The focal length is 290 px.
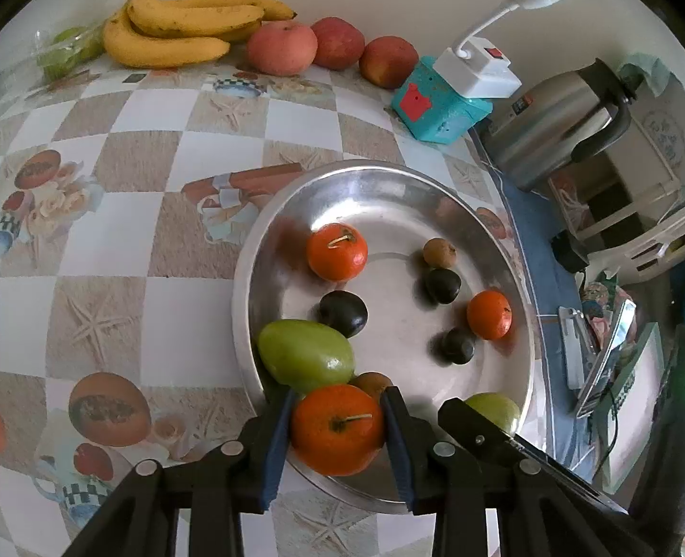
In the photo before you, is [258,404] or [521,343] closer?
[258,404]

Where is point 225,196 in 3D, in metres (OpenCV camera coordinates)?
(-0.078, -0.057, 0.182)

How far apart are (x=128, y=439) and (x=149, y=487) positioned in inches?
3.60

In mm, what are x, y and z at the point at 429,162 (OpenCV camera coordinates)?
(93, -128, 294)

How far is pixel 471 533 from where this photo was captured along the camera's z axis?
1.52 inches

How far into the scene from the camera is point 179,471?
0.06 metres

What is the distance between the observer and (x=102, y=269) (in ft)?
0.43

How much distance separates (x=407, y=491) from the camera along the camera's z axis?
6.2cm

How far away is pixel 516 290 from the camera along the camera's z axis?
0.23 metres

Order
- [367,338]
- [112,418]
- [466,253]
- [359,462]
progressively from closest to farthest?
1. [359,462]
2. [112,418]
3. [367,338]
4. [466,253]

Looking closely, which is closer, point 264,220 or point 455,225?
point 264,220

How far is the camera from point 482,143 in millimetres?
395

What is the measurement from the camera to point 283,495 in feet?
0.42

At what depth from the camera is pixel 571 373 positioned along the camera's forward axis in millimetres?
288

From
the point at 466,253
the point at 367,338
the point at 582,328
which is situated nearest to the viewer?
the point at 367,338

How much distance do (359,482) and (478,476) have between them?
0.09m

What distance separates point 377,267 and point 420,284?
0.04 meters

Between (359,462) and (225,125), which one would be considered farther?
(225,125)

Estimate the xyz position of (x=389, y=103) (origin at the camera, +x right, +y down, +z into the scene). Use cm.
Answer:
(6.0, -22.2, 31.9)

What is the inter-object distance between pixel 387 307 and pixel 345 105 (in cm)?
21.9

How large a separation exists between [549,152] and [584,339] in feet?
0.91

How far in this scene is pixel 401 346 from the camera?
19.4 cm

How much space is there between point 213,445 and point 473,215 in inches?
10.07
